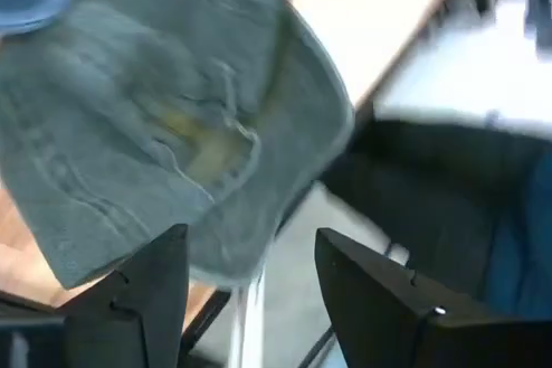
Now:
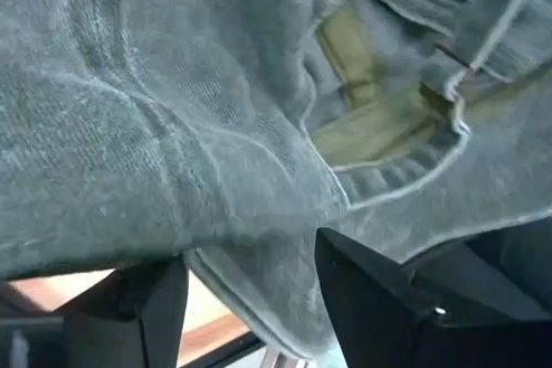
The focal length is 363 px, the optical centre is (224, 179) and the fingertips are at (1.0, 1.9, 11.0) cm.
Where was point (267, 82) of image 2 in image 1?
[149, 159]
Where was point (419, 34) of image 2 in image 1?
[204, 101]
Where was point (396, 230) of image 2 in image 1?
[266, 194]
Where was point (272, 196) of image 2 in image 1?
[169, 210]
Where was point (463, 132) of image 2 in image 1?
[252, 137]
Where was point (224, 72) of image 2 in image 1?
[125, 165]
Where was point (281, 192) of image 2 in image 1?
[171, 210]
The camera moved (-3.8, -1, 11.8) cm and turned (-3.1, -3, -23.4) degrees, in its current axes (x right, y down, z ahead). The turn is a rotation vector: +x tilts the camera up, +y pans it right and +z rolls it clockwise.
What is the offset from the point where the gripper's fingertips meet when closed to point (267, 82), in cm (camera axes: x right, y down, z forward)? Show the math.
In image 1: (149, 159)
Lens distortion: small
Without the rotation = (149, 159) rotated by (3.1, 3, 23.4) degrees = (186, 116)
Parallax in x = 186 − 267 = -81 px
Pixels from centre = 186 − 224 = -38 px
Depth = (focal length × move right − pixels from centre × move ahead) / parallax = (363 × (-3.8) − (-38) × 11.8) / (-81) = (-1379.4 − (-448.4)) / (-81) = -931 / (-81) = 11.5 cm
Right of the camera = (x − centre x) × depth / focal length = (267 − 224) × 11.5 / 363 = 1.4 cm
Down from the camera = (y − centre y) × depth / focal length = (82 − 179) × 11.5 / 363 = -3.1 cm
From the fingertips = (right, down, depth) − fingertips = (1.4, -3.1, 11.5) − (1.0, 1.9, 11.0) = (0.4, -5.0, 0.5) cm
Between the fingers? no
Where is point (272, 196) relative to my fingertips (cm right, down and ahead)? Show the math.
In image 1: (169, 210)
Lens distortion: small
Without the rotation = (169, 210) rotated by (3.1, 3, 23.4) degrees = (184, 170)
Parallax in x = 184 − 272 = -88 px
Pixels from centre = 184 − 224 = -40 px
Depth = (focal length × move right − pixels from centre × move ahead) / parallax = (363 × (-3.8) − (-40) × 11.8) / (-88) = (-1379.4 − (-472)) / (-88) = -907.4 / (-88) = 10.3 cm
Right of the camera = (x − centre x) × depth / focal length = (272 − 224) × 10.3 / 363 = 1.4 cm
Down from the camera = (y − centre y) × depth / focal length = (196 − 179) × 10.3 / 363 = 0.5 cm
From the fingertips = (right, down, depth) − fingertips = (1.4, 0.5, 10.3) − (1.0, 1.9, 11.0) = (0.4, -1.4, -0.7) cm
Between the fingers? maybe
